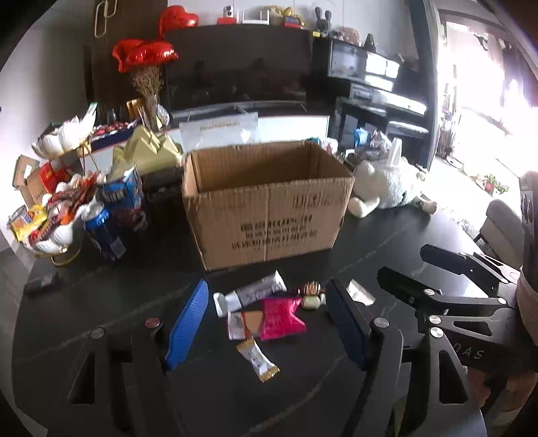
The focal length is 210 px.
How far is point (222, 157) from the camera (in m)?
0.347
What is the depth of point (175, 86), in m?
1.170
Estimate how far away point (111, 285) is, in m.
0.289
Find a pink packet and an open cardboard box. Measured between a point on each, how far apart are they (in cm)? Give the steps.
Pink packet: pixel (281, 318), depth ≈ 23.8 cm
Open cardboard box: pixel (266, 208), depth ≈ 26.3 cm
Gap across the image ≈ 13.7 cm
Depth gap = 26.3 - 23.8 = 2.5 cm
Distance = √(gap across the image² + depth gap²) = √(13.7² + 2.5²) = 13.9 cm
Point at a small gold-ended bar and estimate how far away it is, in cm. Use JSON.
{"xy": [257, 360], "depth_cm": 21.7}
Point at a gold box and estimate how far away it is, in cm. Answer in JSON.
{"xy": [148, 155], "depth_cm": 41.3}
